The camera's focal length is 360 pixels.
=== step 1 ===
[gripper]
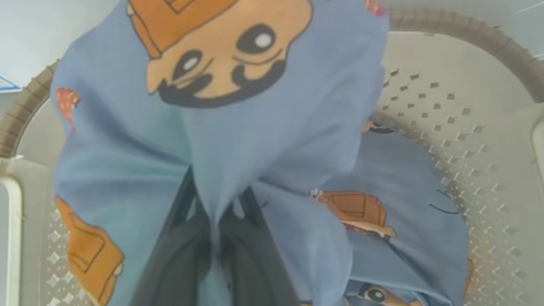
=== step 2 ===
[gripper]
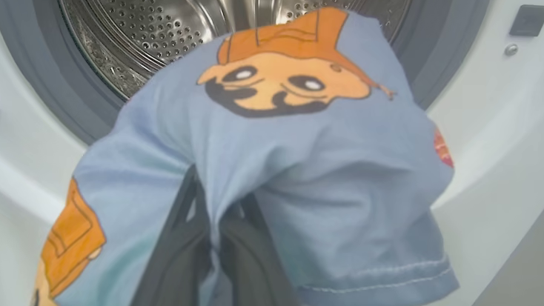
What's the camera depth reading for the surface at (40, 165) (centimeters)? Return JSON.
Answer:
{"value_cm": 28.7}
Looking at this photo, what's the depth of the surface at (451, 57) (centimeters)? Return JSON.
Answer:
{"value_cm": 27.6}
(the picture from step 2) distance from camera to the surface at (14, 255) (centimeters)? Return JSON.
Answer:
{"value_cm": 32.5}
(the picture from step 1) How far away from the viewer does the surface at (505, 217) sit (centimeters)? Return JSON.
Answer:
{"value_cm": 22.3}
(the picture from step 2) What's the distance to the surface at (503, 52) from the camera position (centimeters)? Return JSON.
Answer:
{"value_cm": 28.3}
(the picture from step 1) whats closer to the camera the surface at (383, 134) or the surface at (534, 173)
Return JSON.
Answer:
{"value": "surface at (534, 173)"}
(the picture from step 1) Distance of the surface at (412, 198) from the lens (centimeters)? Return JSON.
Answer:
{"value_cm": 23.8}
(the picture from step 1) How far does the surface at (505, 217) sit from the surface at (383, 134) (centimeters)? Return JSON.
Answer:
{"value_cm": 8.1}
